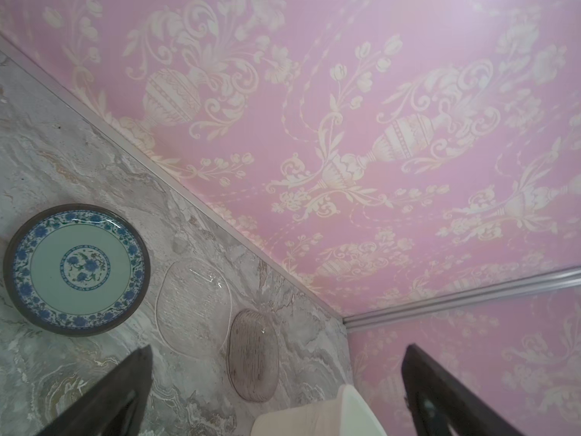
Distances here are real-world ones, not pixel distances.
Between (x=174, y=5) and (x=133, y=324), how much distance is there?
0.393 meters

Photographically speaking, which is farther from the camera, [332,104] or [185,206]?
[185,206]

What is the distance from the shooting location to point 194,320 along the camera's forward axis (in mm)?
417

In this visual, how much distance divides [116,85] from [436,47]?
469mm

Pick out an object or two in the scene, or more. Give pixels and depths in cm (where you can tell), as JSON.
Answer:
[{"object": "clear glass plate", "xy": [193, 305]}, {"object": "teal patterned plate", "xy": [76, 269], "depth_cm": 29.9}, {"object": "smoky glass plate", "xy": [252, 354]}]

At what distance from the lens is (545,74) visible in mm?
383

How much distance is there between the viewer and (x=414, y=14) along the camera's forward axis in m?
0.330

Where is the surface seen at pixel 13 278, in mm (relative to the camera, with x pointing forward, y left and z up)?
(243, 275, -57)

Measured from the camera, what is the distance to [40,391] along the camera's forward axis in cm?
24.2

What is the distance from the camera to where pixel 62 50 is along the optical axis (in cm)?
34.7

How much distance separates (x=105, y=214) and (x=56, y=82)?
20.7 cm

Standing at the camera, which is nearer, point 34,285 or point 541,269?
point 34,285

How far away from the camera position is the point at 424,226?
0.616 m

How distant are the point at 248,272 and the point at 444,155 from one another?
0.444 m

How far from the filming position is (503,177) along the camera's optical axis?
0.514m

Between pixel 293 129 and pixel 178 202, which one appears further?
pixel 178 202

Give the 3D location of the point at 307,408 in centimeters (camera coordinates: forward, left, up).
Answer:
(40.5, -2.5, -27.6)

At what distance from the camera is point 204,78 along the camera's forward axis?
378 millimetres
